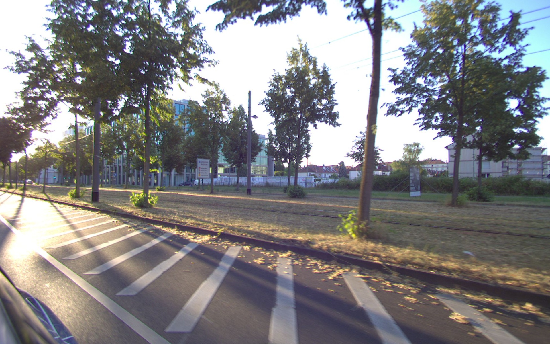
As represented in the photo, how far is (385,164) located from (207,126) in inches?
692

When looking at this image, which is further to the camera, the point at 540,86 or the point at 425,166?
the point at 425,166

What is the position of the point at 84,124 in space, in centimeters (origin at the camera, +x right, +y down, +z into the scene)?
(-1312, -320, 2014)

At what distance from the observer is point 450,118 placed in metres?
14.5

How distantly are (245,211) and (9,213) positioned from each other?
10.6 meters

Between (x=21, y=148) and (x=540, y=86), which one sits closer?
(x=540, y=86)

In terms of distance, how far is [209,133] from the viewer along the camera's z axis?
85.4 ft

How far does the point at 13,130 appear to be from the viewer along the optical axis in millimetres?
32832

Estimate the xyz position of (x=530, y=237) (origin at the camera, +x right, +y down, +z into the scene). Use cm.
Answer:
(584, 145, 644)

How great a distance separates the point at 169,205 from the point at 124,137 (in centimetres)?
3124

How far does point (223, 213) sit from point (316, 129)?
37.6ft

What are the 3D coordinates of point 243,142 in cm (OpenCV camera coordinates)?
(-390, -402, 4075)

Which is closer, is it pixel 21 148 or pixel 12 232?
pixel 12 232

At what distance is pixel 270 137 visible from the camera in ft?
117

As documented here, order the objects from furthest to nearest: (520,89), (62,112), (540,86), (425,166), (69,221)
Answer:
1. (425,166)
2. (62,112)
3. (520,89)
4. (540,86)
5. (69,221)

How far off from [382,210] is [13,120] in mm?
39208

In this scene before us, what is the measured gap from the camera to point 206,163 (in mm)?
45136

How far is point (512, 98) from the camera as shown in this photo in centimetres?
1328

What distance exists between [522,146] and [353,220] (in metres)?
20.5

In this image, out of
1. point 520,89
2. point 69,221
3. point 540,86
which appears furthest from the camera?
point 520,89

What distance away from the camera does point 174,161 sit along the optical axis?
53683 millimetres

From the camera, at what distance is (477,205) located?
1392cm

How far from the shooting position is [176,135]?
31.7 m
